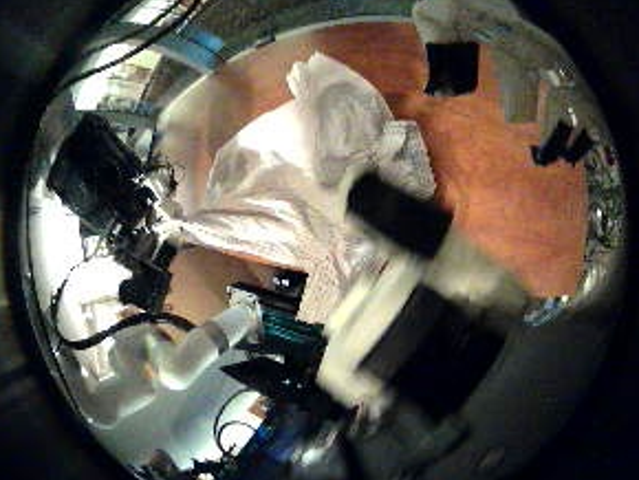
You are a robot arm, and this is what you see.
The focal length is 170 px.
Quick one: depth of point <450, 181>, in cm? Round it. 21 centimeters or so.
how far away is point <197, 115> from the camera in this shot
(in cm) Round it. Roughly 39 centimeters from the viewpoint.
How much distance separates the camera from point <265, 102>, in cm? Round it. Point <265, 102> sits about 30 centimeters away.
Depth check: is point <327, 260> in front of point <203, 362> from the camera's point of view? Yes.
For point <254, 153> and point <358, 155>, whose distance to the camera is larger? It's point <254, 153>.
